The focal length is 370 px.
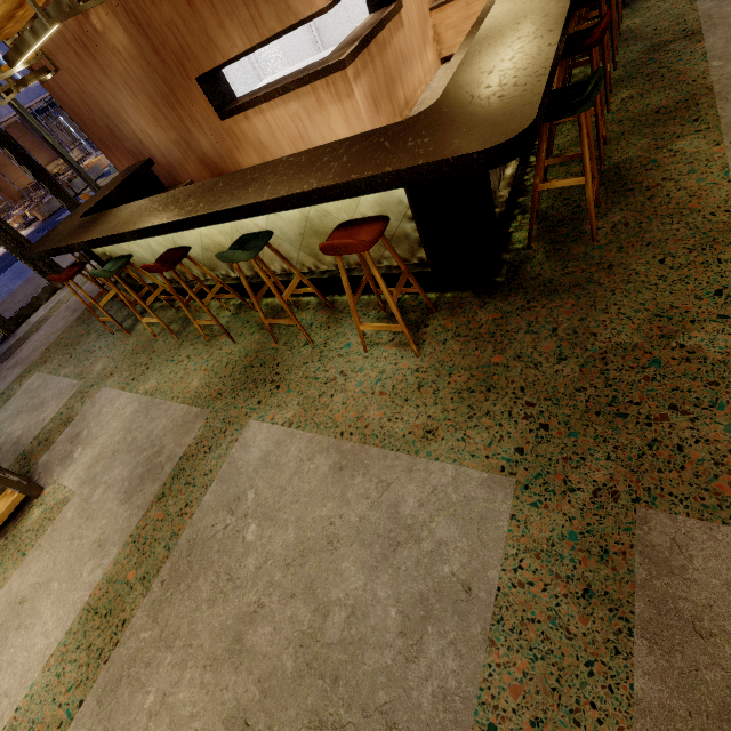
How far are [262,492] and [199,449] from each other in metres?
0.83

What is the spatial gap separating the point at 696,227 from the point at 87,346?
6.66m

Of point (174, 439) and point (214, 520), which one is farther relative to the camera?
point (174, 439)

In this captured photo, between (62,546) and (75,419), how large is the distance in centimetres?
160

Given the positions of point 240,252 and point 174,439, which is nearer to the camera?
point 240,252

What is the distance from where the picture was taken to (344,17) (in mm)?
7113

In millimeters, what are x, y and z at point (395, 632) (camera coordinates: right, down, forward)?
(140, 1231, 1687)

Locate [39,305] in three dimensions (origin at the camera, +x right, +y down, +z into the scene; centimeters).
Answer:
(-643, -118, 721)

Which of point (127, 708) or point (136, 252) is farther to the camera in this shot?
point (136, 252)

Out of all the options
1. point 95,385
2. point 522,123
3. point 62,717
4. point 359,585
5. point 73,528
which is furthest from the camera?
point 95,385

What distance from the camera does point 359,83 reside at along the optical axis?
4.50 meters

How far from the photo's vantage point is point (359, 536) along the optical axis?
79.5 inches

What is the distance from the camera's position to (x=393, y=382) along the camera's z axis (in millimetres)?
2584

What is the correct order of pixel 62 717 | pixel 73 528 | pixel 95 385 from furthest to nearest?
pixel 95 385 → pixel 73 528 → pixel 62 717

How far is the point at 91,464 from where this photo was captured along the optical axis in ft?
11.1

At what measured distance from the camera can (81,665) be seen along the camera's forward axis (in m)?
2.21

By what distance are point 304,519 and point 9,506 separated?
9.83 feet

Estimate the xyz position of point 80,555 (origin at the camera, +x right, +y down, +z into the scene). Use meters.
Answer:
(-2.15, 1.43, 2.75)

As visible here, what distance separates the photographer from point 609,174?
3018mm

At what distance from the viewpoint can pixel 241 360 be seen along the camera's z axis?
11.4 ft

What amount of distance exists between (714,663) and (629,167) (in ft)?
10.8

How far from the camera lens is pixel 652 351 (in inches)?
78.8

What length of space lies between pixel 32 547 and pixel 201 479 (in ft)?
5.51
